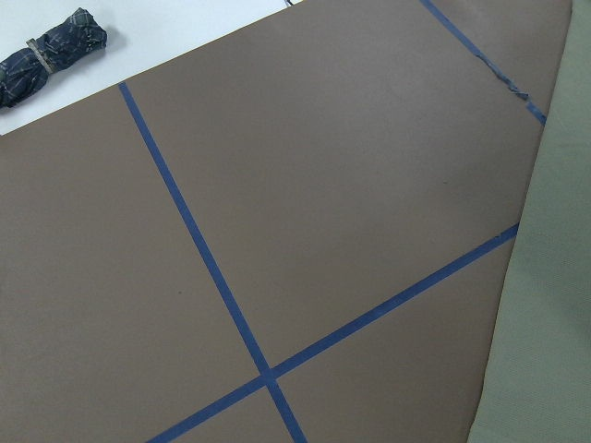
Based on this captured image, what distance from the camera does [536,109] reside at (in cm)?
49.2

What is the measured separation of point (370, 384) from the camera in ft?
1.26

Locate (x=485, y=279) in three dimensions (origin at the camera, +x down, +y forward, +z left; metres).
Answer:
(0.054, 0.418, -0.184)

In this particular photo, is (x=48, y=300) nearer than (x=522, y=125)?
Yes

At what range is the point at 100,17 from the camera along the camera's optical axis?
2.364 ft

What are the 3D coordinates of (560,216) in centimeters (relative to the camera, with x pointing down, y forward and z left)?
(-0.8, 43.9, -27.0)

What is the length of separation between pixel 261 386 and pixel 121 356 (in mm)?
136

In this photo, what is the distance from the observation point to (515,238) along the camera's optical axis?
1.421 feet

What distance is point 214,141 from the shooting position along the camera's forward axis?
1.626 feet

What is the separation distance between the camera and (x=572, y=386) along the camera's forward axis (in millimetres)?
374

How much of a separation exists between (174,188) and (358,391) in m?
0.28

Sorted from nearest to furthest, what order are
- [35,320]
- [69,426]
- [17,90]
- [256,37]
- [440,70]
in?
[69,426] → [35,320] → [440,70] → [256,37] → [17,90]

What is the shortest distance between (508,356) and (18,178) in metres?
0.55

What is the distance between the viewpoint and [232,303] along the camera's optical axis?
1.378 ft

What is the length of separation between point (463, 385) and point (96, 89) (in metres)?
0.64

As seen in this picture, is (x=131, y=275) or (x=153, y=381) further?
(x=131, y=275)

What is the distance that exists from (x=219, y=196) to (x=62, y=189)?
0.18 meters

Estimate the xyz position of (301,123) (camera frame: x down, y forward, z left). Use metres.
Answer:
(-0.118, 0.500, -0.006)

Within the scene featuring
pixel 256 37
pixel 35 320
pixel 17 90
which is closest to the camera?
pixel 35 320

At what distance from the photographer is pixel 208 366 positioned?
1.303ft

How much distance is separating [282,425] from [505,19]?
0.55 meters

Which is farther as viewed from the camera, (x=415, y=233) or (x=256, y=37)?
(x=256, y=37)

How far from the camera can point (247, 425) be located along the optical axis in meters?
0.38
